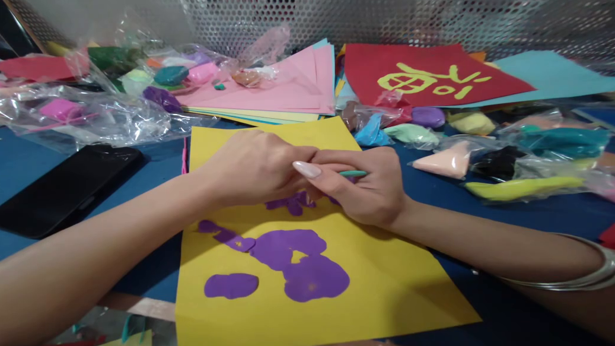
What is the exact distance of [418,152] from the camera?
0.29 meters

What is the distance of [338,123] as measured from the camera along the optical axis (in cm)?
29.1

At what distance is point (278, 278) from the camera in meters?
0.14

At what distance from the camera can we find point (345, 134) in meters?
0.28

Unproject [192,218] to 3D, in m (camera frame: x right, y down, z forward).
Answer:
(-0.084, 0.044, 0.121)

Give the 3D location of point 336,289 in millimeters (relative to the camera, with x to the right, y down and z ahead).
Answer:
(22, 117, 142)

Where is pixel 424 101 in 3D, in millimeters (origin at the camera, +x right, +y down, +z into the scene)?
(168, -139, 350)

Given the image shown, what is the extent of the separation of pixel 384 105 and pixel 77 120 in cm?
42.1

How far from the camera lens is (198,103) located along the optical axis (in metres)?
0.30

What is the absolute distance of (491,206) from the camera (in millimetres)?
240

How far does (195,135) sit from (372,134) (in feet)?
0.76

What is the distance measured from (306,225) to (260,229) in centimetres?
4.4

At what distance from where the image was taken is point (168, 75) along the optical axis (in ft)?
1.00

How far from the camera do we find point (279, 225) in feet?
0.56

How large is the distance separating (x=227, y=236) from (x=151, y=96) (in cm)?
27.0

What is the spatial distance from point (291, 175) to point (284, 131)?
156mm

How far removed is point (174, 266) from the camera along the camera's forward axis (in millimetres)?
126

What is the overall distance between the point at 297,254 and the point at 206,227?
89 mm
